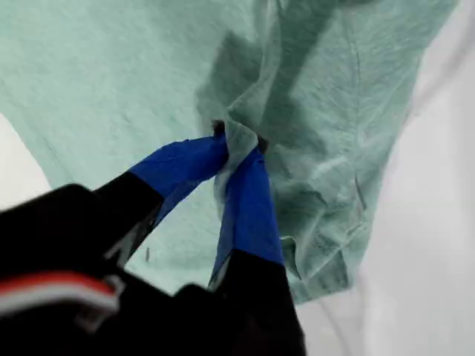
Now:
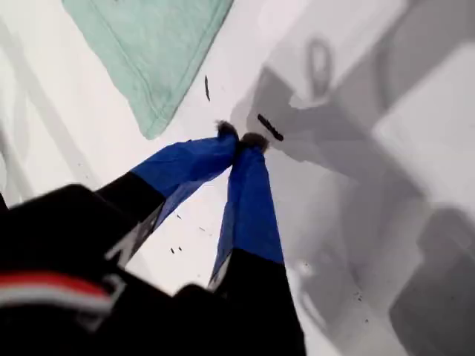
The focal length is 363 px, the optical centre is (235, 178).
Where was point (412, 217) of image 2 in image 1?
out of view
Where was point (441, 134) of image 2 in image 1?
out of view
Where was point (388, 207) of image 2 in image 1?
out of view
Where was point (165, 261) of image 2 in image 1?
out of view
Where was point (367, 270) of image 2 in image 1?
out of view
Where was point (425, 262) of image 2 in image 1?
out of view
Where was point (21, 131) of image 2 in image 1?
out of view
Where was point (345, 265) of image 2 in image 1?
out of view
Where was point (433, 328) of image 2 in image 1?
out of view
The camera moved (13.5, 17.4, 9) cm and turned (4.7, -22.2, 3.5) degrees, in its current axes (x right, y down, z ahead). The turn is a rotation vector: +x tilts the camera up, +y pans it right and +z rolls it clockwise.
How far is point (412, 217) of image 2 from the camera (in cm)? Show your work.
Same point in image 1: out of view, so can't triangulate
Estimated depth ≈ 13.9 cm
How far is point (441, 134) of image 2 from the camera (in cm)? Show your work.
Same point in image 1: out of view, so can't triangulate
Estimated depth ≈ 12.3 cm
